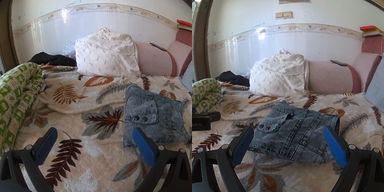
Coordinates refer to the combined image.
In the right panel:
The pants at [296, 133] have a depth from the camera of 23 cm.
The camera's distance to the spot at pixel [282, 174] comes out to 16 cm.
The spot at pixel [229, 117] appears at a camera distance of 37 cm.
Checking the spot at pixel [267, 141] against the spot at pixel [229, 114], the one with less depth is the spot at pixel [267, 141].
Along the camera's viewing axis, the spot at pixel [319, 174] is 16 cm out.
